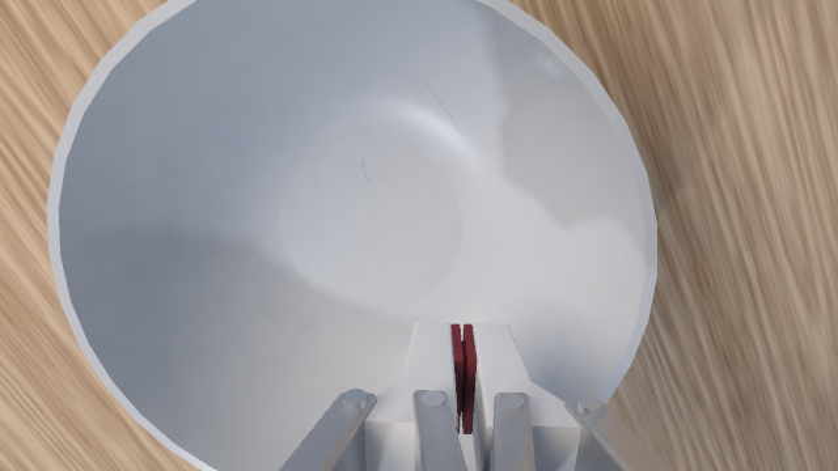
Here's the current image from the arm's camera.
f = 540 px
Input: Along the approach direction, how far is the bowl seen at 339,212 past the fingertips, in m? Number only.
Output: 0.054
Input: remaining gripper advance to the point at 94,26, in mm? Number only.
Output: 59
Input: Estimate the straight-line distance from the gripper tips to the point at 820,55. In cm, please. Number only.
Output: 14.5
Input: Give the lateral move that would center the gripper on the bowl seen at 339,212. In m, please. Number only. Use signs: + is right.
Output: -0.039
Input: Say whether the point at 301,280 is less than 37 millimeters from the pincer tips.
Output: no
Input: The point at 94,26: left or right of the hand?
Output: left
